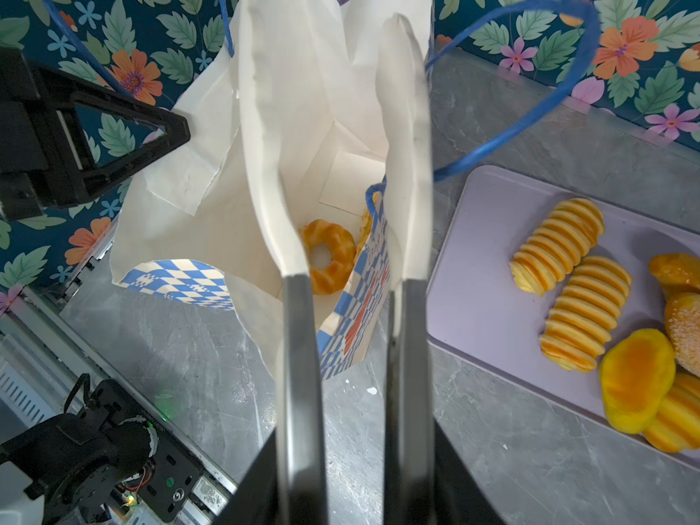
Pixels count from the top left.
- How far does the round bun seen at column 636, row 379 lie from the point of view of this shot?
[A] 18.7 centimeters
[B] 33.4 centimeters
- B
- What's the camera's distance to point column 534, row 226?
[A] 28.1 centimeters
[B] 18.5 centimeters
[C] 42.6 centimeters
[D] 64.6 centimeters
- C
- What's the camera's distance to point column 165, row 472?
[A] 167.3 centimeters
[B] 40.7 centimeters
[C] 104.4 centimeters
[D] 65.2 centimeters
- B
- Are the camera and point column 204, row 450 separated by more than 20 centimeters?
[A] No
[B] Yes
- B
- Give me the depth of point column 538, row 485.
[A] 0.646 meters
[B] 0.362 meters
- B
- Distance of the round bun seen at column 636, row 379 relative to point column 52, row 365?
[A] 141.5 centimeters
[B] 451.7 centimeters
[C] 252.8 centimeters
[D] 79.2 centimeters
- D
